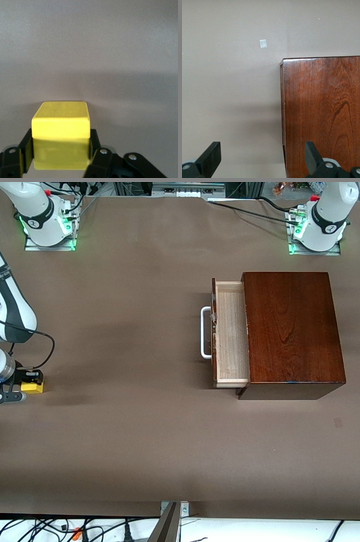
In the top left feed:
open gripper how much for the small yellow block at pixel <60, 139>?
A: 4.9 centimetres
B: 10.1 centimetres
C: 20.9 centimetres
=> A
